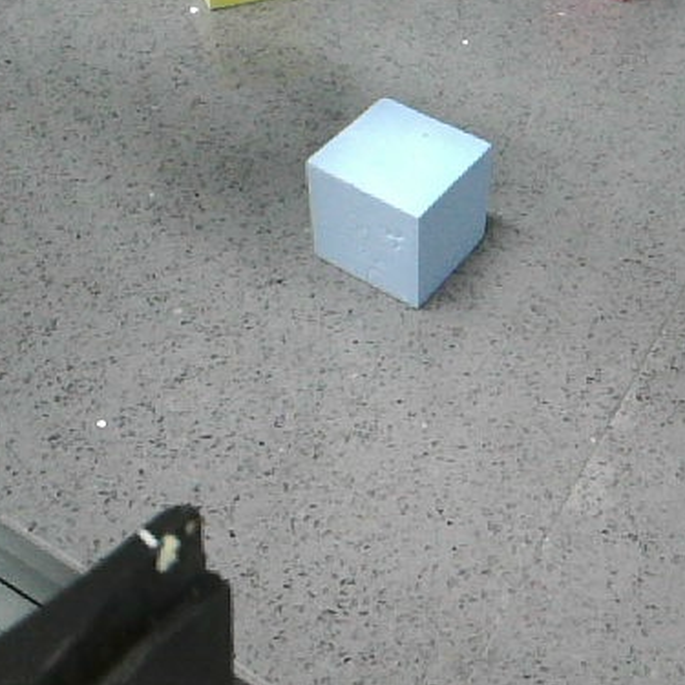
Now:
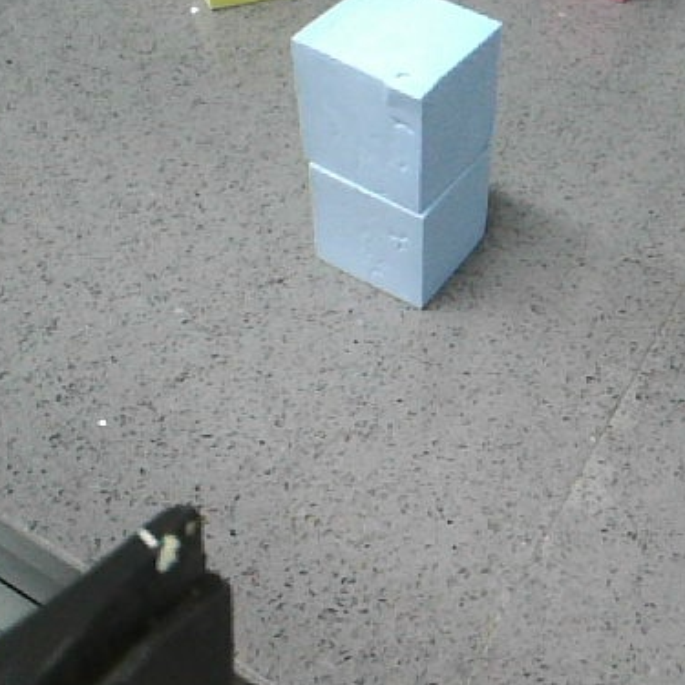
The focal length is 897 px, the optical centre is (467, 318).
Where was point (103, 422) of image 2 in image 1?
[102, 423]
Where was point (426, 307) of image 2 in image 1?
[425, 307]
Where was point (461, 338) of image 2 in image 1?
[461, 339]
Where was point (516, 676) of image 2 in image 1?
[515, 678]
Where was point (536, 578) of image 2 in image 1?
[536, 579]
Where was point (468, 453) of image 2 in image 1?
[468, 454]
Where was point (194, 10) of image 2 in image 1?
[194, 10]
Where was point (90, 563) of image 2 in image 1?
[89, 564]
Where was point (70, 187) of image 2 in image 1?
[69, 187]
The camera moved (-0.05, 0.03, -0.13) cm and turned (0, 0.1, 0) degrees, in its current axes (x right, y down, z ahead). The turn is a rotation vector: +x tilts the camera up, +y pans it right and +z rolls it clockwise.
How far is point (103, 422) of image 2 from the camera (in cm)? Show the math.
Match in image 1: (102, 423)
Lens distortion: small
Corrected for the turn = (102, 423) rotated by (0, -0.1, 0) degrees = (100, 423)
Shift in x = 100 - 103 = -3 px, too small to triangulate
Depth ≈ 36.7 cm
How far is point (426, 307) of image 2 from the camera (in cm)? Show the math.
Match in image 1: (425, 307)
Lens distortion: small
Corrected for the turn = (425, 307) rotated by (0, -0.1, 0) degrees = (423, 307)
Shift in x = 423 - 426 = -3 px, too small to triangulate
Depth ≈ 41.8 cm
